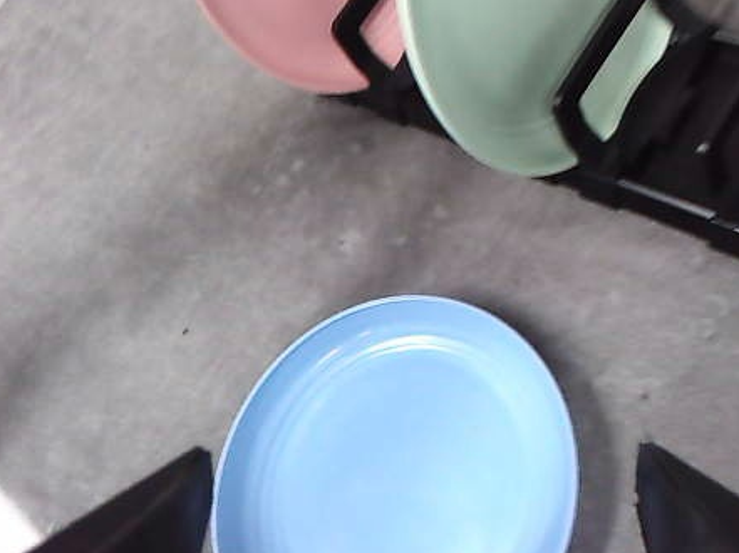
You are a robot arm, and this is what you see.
From where the picture was taken, pixel (193, 128) is about 60cm away.
By my estimate, the blue plate at (397, 490) is 39cm from the camera.
Looking through the camera, pixel (654, 335) is about 37cm away.
Looking at pixel (438, 426) and pixel (39, 523), the camera sits closer to pixel (438, 426).
Along the camera's viewing axis, pixel (79, 206) is 62cm out.
